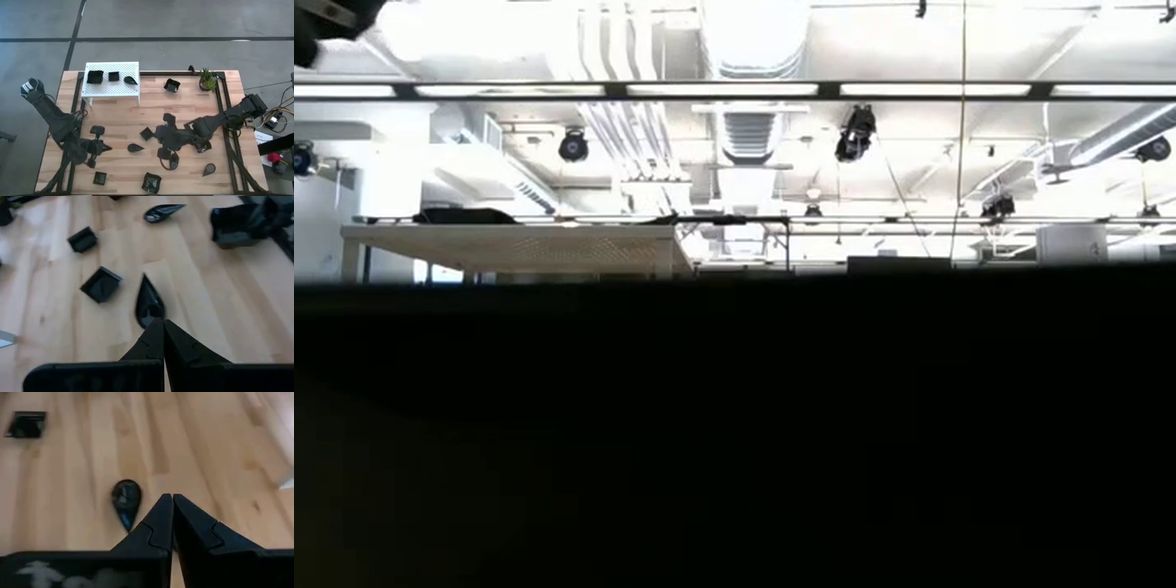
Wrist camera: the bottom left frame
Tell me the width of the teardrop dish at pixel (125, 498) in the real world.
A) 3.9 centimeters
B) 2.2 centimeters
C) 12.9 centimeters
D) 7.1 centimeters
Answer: A) 3.9 centimeters
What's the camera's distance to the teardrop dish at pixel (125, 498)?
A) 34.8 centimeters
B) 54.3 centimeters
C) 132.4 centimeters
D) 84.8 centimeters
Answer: A) 34.8 centimeters
